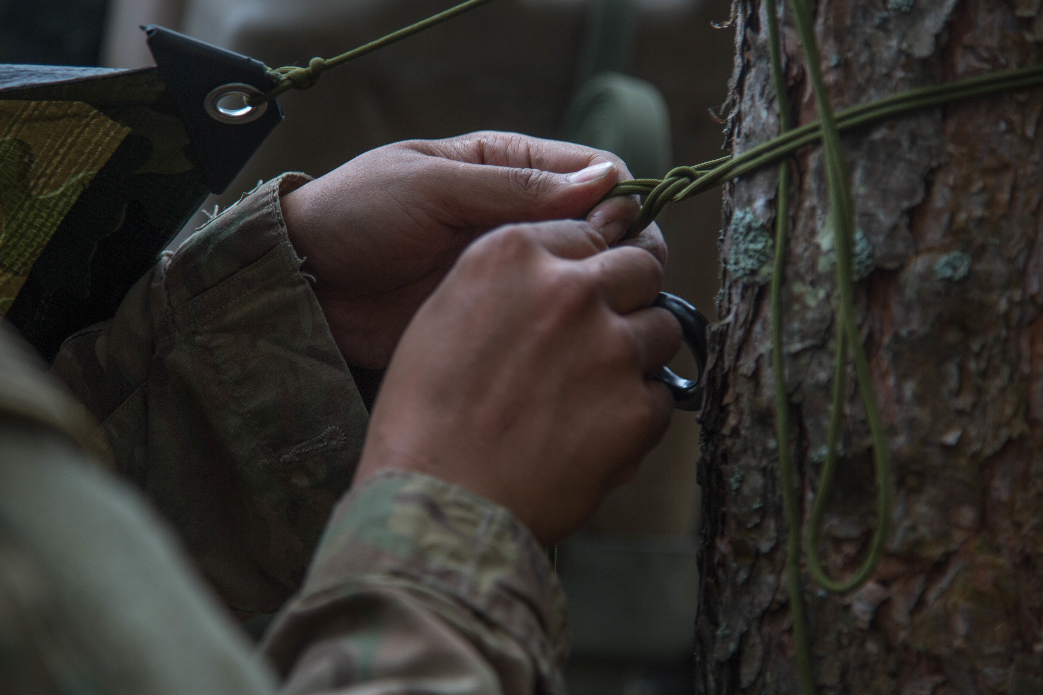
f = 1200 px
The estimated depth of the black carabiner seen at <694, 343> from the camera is 18.3 in.
